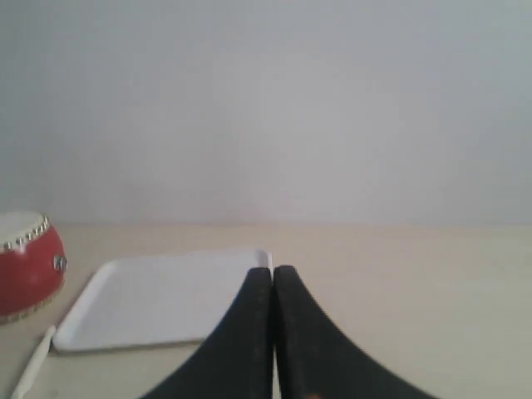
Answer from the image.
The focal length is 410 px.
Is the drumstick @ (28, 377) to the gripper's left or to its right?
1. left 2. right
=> 1.
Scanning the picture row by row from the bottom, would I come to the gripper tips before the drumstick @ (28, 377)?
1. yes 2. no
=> 2.
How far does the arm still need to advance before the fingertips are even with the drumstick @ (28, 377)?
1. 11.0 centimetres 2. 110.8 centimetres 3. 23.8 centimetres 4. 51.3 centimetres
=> 3.
